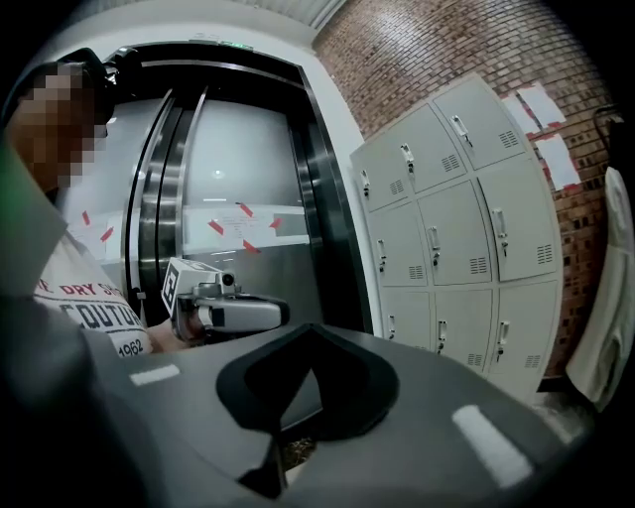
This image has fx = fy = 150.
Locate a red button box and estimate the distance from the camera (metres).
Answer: I don't see any red button box in this image.
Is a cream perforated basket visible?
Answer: no
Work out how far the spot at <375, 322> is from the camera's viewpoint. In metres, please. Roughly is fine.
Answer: 0.84 metres
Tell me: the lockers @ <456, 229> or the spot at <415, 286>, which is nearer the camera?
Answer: the lockers @ <456, 229>
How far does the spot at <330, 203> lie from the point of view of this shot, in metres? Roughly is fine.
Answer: 0.86 metres
